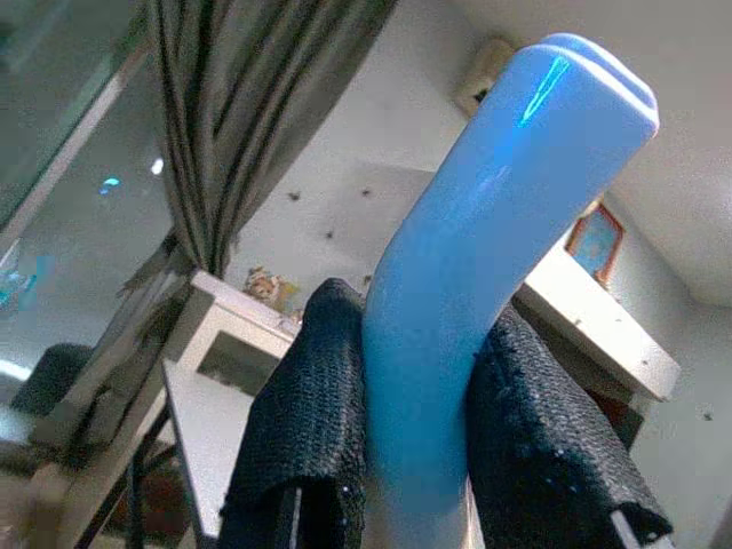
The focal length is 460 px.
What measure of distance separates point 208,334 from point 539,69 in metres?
1.255

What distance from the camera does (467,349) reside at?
7.3 cm

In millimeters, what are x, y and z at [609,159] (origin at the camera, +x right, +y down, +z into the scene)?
(38, -17, 72)

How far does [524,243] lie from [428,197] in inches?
0.66

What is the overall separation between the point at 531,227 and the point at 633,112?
0.023 metres

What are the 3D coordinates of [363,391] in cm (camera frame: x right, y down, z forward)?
(0.0, 1.8, 6.8)

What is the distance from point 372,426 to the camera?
0.076m

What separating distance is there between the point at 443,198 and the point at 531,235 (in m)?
0.015

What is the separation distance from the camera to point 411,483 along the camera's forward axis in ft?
0.249

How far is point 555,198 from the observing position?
7.1 centimetres

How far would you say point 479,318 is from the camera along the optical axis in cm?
7.3

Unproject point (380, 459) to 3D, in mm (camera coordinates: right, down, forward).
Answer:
(2, 31, 76)

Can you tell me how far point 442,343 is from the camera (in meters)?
0.073

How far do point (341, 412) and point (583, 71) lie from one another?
0.059m

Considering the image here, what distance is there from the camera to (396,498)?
77 mm

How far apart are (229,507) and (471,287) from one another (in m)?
0.045

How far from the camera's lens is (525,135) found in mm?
69

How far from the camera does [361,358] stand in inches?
2.96
